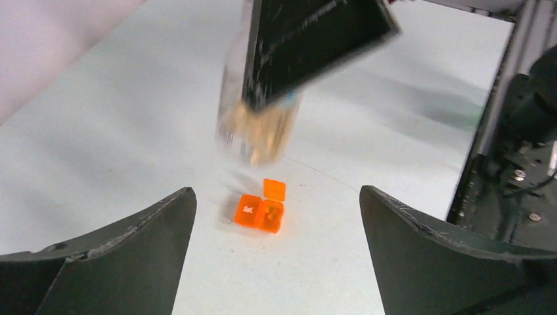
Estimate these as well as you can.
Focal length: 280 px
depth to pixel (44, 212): 40.9 cm
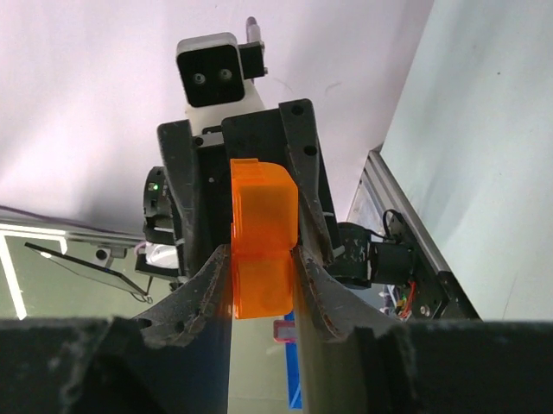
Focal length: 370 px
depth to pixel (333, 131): 77.3 cm
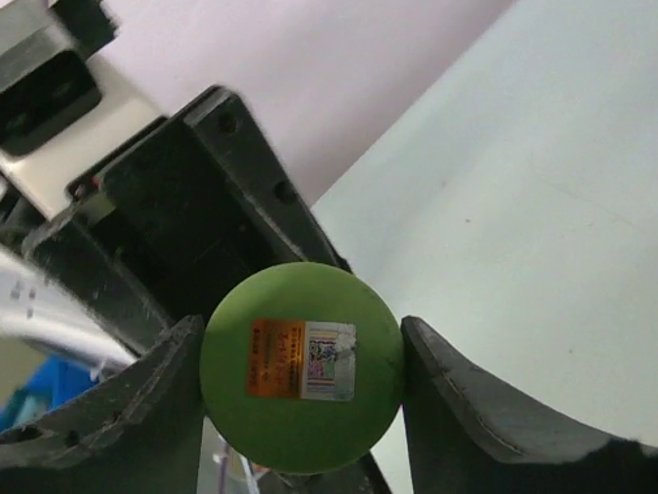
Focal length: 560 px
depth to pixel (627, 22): 61.2 cm
